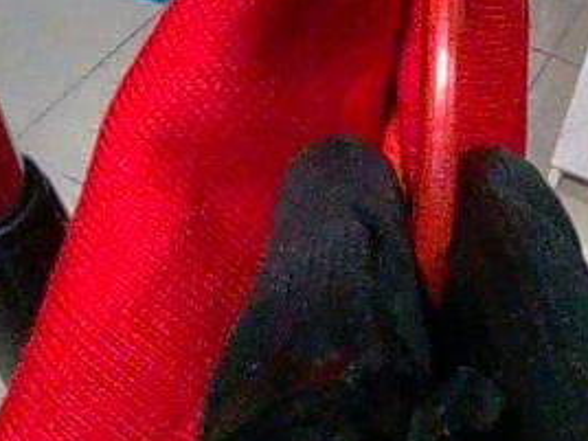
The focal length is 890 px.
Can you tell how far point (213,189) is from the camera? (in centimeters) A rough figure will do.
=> 11 centimeters
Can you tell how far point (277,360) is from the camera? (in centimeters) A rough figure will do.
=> 6 centimeters
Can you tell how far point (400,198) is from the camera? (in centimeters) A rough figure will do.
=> 8 centimeters
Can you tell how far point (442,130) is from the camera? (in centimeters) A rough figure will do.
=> 8 centimeters
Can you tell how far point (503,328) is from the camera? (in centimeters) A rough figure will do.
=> 7 centimeters
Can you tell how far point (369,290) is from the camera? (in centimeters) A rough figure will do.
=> 7 centimeters
